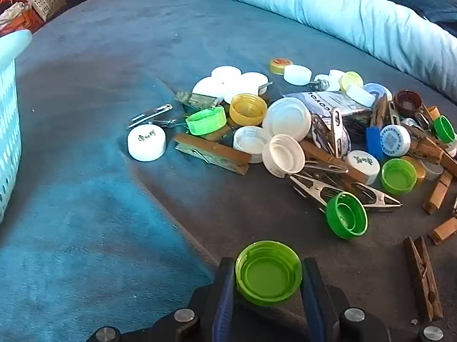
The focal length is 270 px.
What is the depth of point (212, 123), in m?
0.189
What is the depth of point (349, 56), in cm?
39.0
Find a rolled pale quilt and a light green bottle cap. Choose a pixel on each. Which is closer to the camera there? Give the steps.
Rolled pale quilt: at (353, 12), depth ≈ 39.2 cm
Light green bottle cap: at (268, 273), depth ≈ 11.9 cm
Compare the depths: 11.9 < 39.2
Answer: light green bottle cap
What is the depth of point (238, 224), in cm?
16.1
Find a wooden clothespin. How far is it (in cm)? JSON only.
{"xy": [422, 276], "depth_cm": 14.7}
